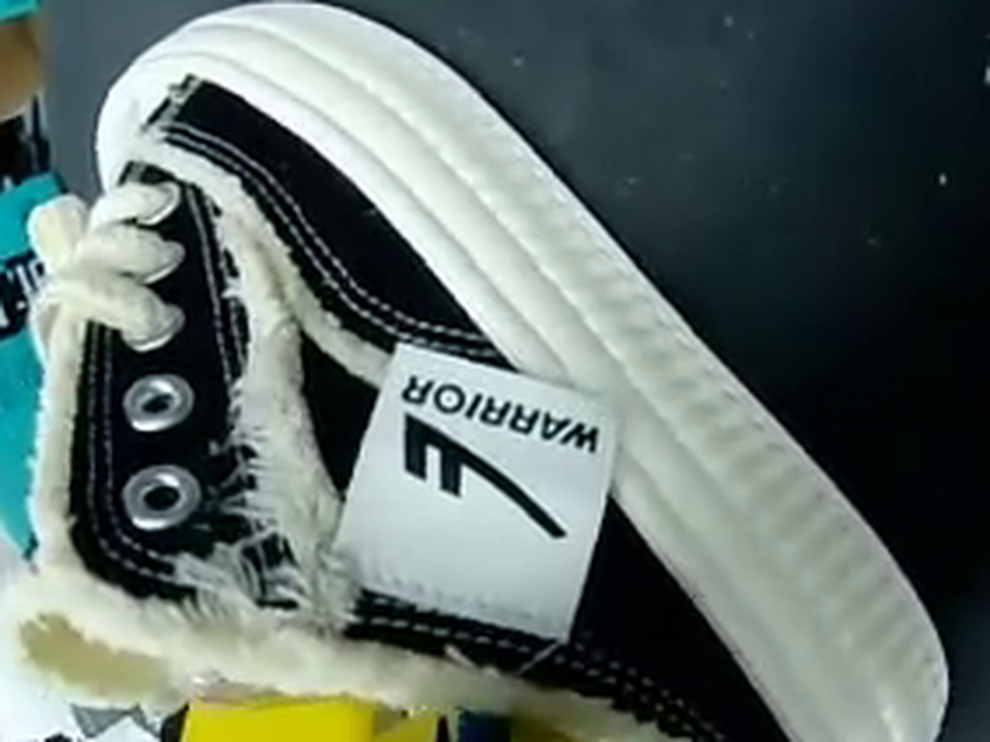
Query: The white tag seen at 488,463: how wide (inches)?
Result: 1.4 inches
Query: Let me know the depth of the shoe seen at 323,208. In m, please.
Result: 0.128 meters
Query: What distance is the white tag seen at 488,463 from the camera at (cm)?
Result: 10.6 centimeters
